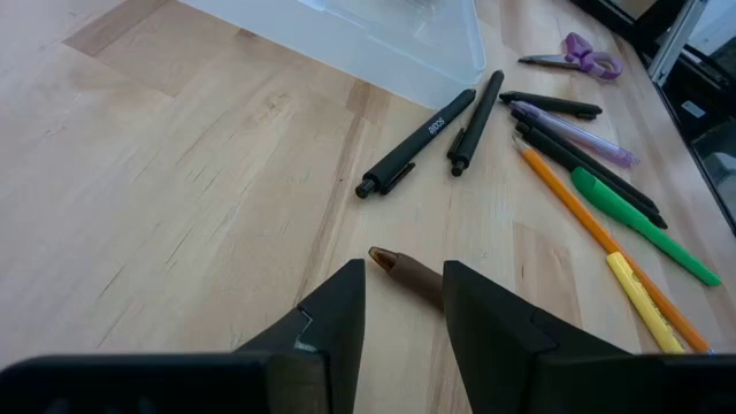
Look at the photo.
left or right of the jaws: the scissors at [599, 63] The scissors at [599, 63] is positioned to the gripper's right.
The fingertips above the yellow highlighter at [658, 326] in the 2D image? Yes.
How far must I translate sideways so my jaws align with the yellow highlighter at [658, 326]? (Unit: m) To line the gripper up with the yellow highlighter at [658, 326], it needs to move 0.152 metres right.
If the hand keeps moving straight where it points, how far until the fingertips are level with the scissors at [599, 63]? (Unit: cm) Counting only the direction the gripper points, the scissors at [599, 63] is ahead of the jaw tips by 34.8 centimetres.
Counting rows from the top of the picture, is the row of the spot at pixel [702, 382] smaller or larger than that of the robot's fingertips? The row number is larger for the spot at pixel [702, 382].
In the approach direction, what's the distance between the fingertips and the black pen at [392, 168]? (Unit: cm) Along where the gripper points, the separation between its tips and the black pen at [392, 168] is 7.3 centimetres.
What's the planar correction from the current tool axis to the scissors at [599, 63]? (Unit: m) To center the scissors at [599, 63] on the tool axis, the gripper moves 0.244 metres right and 0.070 metres up.
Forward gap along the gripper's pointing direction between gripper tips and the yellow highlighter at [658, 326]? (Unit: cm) The fingertips would draw even with the yellow highlighter at [658, 326] after a forward move of 7.8 centimetres.
